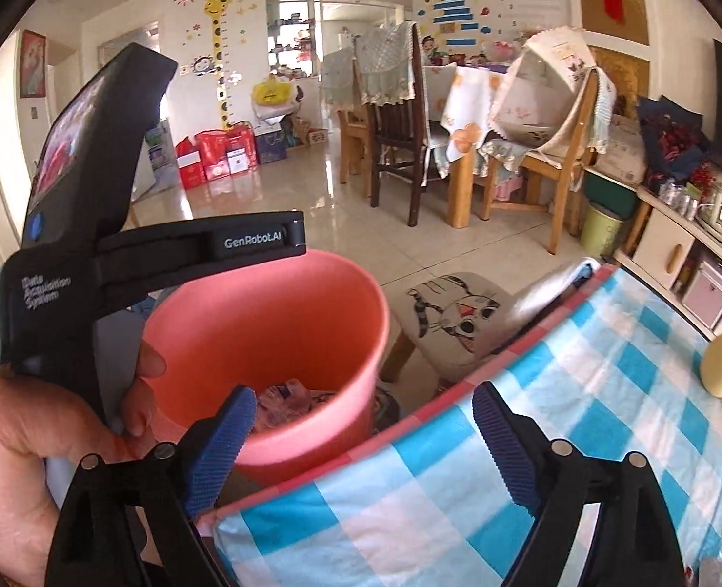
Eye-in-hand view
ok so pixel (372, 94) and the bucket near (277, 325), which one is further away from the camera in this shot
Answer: It would be pixel (372, 94).
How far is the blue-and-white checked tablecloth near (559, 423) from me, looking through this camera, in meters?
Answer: About 0.182 m.
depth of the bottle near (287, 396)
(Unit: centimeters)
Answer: Close to 36.0 cm.
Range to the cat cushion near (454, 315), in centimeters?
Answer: About 55.5 cm.
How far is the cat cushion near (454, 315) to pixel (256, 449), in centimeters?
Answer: Somewhere around 47.2 cm.
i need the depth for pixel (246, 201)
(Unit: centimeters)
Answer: Roughly 193.4 cm from the viewpoint.
